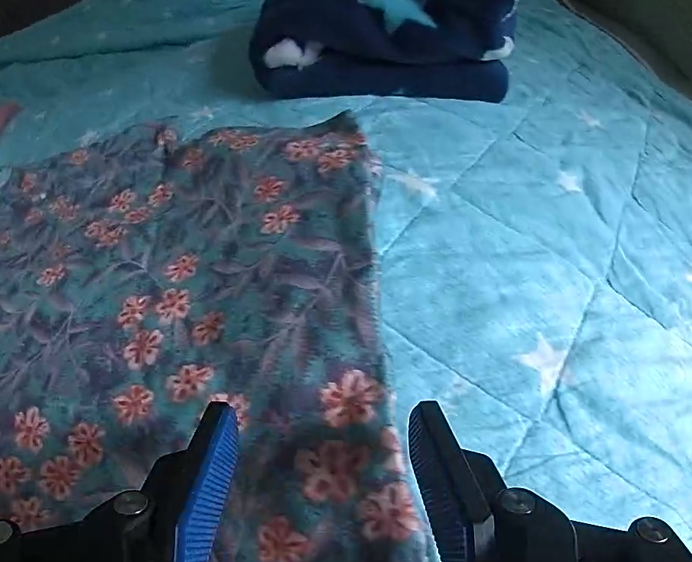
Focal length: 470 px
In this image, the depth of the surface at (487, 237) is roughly 23.2 cm.
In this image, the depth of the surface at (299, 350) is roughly 17.6 cm.
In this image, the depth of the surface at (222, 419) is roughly 11.0 cm.
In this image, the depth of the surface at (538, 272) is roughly 21.7 cm.
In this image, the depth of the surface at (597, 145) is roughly 31.5 cm.
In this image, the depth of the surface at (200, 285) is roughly 21.3 cm.
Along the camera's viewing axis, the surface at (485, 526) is 7.1 cm out.
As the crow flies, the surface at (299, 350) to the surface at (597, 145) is 28.4 cm.
